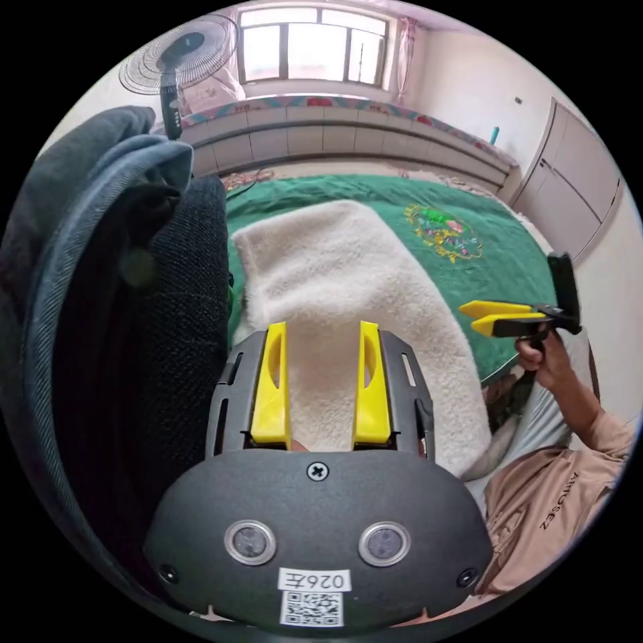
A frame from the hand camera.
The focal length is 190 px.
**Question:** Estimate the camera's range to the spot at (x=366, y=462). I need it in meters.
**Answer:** 0.047 meters

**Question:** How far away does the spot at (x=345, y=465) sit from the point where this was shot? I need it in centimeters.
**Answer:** 4.7 centimeters

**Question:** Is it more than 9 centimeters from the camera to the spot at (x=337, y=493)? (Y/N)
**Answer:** N

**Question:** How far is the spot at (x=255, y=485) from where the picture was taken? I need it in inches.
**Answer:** 1.6 inches

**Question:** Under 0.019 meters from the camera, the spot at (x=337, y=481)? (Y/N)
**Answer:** N

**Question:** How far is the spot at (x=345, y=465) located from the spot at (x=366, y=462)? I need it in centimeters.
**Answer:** 0.6 centimeters

